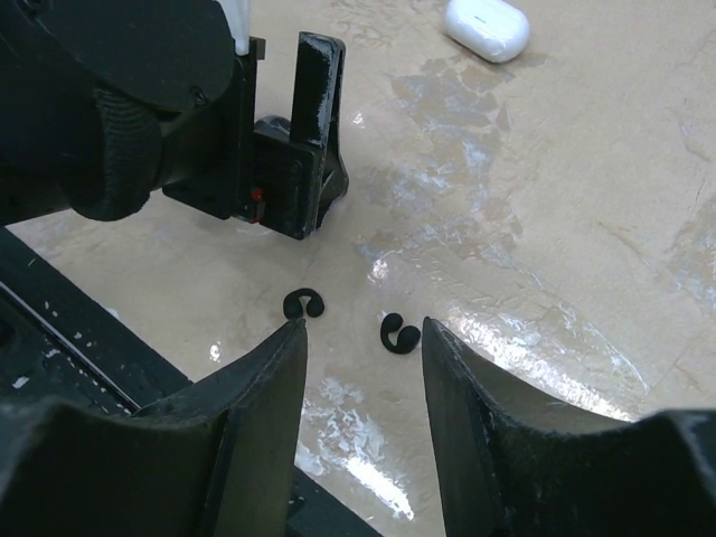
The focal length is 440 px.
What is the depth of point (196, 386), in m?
0.088
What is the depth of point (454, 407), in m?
0.093
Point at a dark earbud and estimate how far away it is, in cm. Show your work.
Pixel: (408, 336)
Edges: (382, 323), (414, 347)
Apparent size = sqrt((414 - 382)^2 + (347 - 323)^2) = 40 px
Real size ≈ 2.6 cm
Depth = focal length * real size / apparent size = 440 * 2.6 / 40 = 28.6 cm
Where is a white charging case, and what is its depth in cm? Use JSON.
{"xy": [493, 28], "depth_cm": 30.9}
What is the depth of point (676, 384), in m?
0.251
